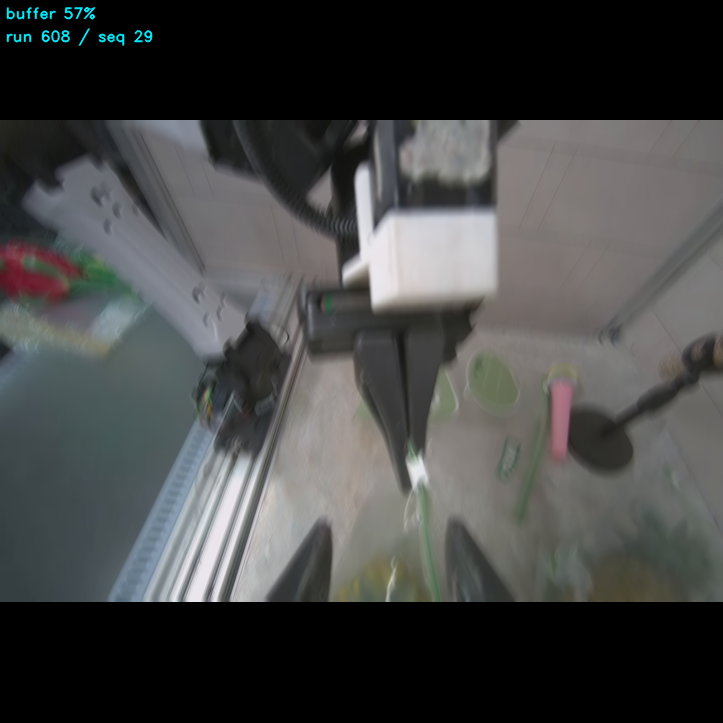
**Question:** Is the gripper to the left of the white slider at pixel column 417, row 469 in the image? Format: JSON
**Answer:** {"estimate": true}

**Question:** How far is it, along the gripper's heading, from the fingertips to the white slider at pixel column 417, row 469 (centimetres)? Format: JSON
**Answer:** {"estimate_cm": 3.8}

